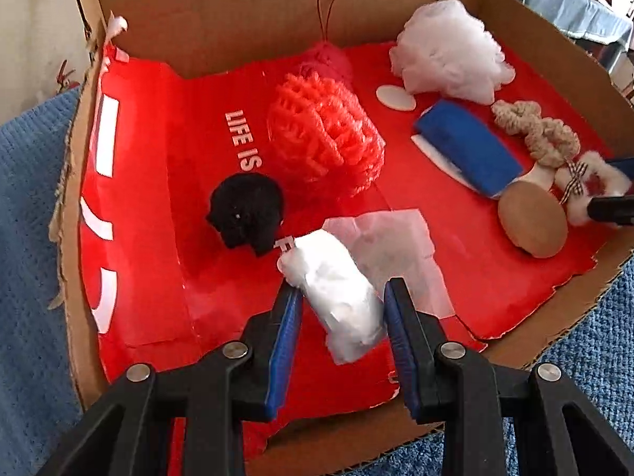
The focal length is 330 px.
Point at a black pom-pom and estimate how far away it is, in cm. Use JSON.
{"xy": [245, 207], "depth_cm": 13.4}
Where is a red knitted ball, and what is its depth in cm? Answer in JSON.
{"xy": [322, 133], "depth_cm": 12.8}
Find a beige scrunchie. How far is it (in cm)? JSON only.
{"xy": [550, 140], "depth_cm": 21.0}
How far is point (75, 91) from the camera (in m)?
0.220
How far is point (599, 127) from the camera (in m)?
0.212
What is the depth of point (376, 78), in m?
0.247
